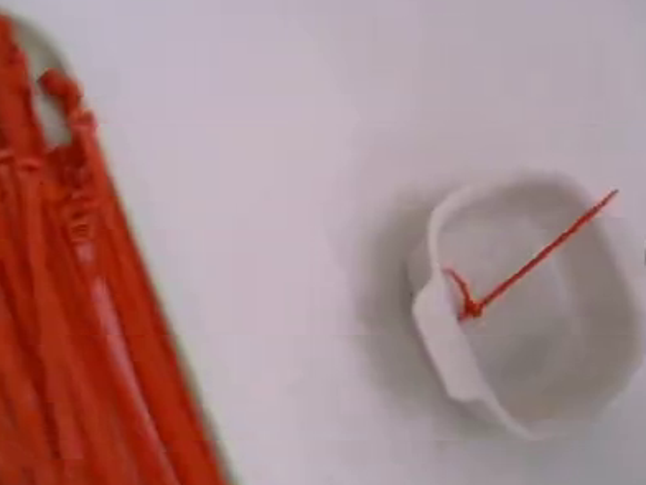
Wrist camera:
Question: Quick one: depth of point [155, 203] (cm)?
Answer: 29.0

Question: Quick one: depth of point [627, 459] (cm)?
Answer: 42.6

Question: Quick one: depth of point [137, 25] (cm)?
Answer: 32.2

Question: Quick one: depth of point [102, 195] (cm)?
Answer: 26.1

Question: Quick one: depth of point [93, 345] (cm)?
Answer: 23.8

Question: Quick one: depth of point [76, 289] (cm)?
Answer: 24.0

